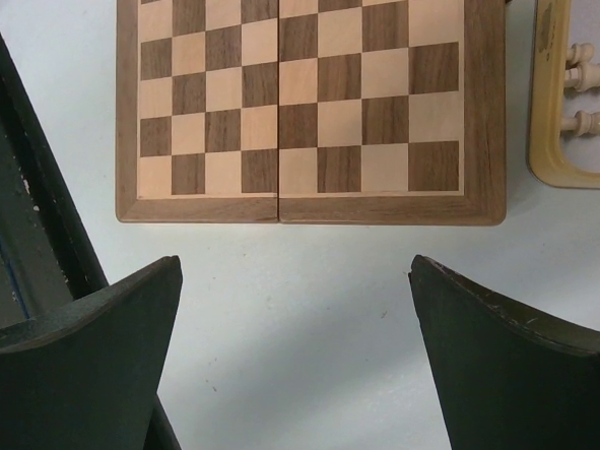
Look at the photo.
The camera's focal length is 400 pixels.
Q: Estimate the camera's range to pixel (584,316). Give it in centimeters. No need to be exact.
A: roughly 24 centimetres
Q: If I'm looking through this camera, how far away is pixel (142,13) in centimeters? No need to be exact.
A: roughly 31 centimetres
Q: From the camera, how far is pixel (469,259) in centimeters? No need to be exact.
A: roughly 26 centimetres
Q: Depth estimate for pixel (179,402), please. Give it in centimeters. No need to be exact.
A: roughly 33 centimetres
Q: What distance separates pixel (328,412) from the camera in centimeters? No need to be exact.
A: roughly 29 centimetres
